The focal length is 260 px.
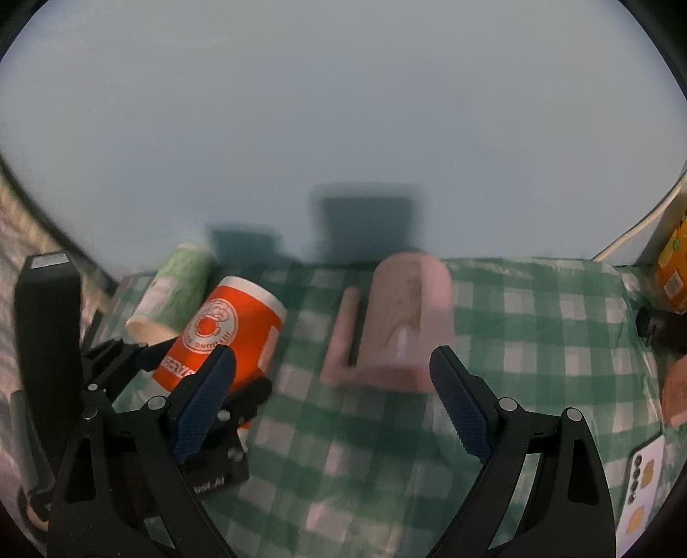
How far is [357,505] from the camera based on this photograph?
6.05 inches

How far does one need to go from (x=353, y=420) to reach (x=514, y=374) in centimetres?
14.6

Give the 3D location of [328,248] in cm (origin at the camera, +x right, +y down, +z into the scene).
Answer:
(-0.7, -3.3, 28.6)

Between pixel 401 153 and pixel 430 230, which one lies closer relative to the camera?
pixel 401 153

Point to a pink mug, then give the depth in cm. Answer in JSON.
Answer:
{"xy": [406, 322], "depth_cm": 16.5}

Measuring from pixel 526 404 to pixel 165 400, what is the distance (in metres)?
0.245

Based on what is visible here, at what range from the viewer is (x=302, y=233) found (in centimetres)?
27.1

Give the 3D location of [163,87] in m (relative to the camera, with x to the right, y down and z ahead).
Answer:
(-0.140, -0.156, 0.140)

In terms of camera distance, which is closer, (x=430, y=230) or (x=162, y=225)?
(x=430, y=230)

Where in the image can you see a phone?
(644, 485)

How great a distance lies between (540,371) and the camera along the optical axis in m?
0.172

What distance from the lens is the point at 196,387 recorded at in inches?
3.02

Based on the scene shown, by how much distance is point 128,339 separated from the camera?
0.325 m

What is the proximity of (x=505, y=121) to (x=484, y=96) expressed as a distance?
0.080 feet

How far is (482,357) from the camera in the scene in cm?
20.0

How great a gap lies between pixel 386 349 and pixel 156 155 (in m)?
0.273

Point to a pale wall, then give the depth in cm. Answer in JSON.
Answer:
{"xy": [344, 129], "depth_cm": 16.8}

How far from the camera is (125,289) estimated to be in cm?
40.8

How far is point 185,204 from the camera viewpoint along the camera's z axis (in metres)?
0.259

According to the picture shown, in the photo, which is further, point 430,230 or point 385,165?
point 430,230
